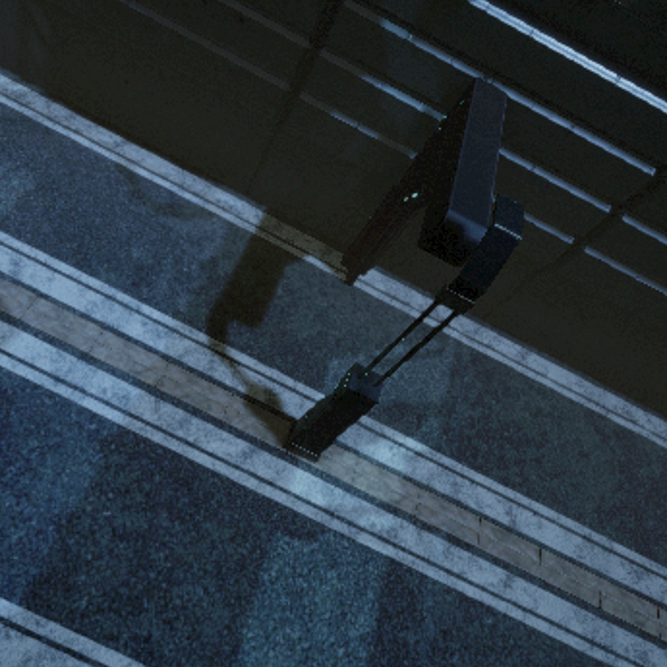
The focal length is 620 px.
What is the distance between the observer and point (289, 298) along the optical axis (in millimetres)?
12413

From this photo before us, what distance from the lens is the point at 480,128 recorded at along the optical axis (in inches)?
356

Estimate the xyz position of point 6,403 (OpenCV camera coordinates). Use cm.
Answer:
(-502, 106, 909)

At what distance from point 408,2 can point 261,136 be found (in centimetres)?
393

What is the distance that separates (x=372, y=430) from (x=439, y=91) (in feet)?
19.9

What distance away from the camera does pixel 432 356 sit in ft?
43.5

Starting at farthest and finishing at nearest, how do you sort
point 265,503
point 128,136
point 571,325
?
point 571,325 > point 128,136 > point 265,503

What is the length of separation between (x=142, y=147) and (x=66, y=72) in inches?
83.0

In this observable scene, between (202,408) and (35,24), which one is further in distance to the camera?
(35,24)

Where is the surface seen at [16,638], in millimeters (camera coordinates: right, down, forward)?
(-4077, 3878, 7838)

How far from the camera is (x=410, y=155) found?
11.3 meters

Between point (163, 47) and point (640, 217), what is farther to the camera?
point (640, 217)

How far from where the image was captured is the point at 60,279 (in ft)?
34.3

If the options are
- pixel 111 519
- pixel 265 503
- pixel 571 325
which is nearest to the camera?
pixel 111 519

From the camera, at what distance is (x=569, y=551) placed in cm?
1233

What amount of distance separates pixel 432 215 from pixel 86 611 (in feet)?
23.2

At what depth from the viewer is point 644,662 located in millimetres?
11829

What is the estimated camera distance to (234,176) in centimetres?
1293

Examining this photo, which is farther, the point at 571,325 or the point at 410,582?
the point at 571,325

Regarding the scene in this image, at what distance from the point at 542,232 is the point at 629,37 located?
3.69 metres

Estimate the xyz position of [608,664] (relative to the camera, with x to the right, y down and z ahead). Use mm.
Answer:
(4527, 5507, 11487)

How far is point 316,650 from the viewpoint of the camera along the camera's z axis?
9436mm

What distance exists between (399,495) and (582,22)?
8.07 m
